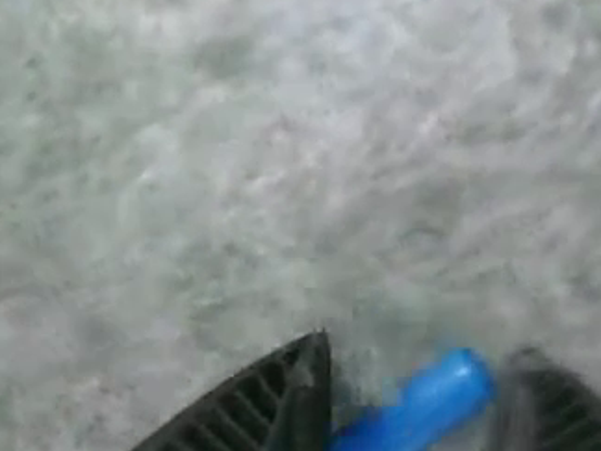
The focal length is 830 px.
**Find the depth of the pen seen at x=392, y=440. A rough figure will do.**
12 cm

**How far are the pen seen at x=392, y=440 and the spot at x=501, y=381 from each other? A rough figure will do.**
2 cm

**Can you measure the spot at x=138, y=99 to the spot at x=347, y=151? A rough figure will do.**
3 cm

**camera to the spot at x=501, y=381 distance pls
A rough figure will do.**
12 cm

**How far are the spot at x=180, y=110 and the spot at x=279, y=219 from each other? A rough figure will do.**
2 cm

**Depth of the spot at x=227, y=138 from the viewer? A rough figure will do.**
12 cm

